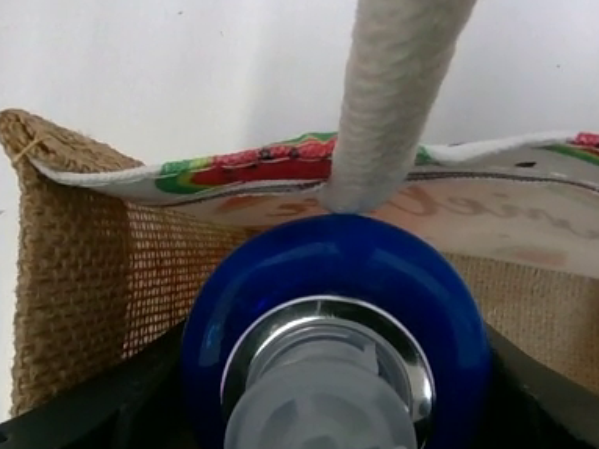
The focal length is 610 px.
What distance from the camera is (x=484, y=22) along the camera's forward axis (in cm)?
23.9

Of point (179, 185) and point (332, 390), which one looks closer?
point (332, 390)

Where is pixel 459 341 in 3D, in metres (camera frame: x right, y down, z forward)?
(0.027, 0.020, 0.101)

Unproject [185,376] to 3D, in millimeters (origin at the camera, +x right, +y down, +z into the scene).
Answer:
(-20, 26, 105)

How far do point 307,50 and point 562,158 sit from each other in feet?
0.553

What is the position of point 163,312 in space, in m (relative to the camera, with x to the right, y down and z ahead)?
(-0.029, 0.019, 0.134)

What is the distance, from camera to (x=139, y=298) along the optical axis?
12.5 cm

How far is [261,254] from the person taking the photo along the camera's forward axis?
0.340 ft

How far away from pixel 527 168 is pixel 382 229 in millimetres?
26

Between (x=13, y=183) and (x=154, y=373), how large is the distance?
0.189 metres

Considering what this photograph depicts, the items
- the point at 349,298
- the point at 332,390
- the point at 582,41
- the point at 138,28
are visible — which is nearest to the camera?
the point at 332,390

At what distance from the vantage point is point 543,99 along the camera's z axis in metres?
0.234

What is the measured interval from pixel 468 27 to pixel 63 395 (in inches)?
8.13

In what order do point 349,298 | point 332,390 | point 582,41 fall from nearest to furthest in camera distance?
point 332,390 → point 349,298 → point 582,41

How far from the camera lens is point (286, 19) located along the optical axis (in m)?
0.250

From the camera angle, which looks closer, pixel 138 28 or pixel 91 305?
pixel 91 305

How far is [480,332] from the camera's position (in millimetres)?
103

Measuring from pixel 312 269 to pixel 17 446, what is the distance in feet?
0.162

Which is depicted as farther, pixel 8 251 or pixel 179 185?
pixel 8 251

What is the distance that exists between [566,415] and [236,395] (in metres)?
0.050

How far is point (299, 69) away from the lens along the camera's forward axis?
24.8 cm

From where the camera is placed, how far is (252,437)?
0.079 metres

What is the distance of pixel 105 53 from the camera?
0.259 meters
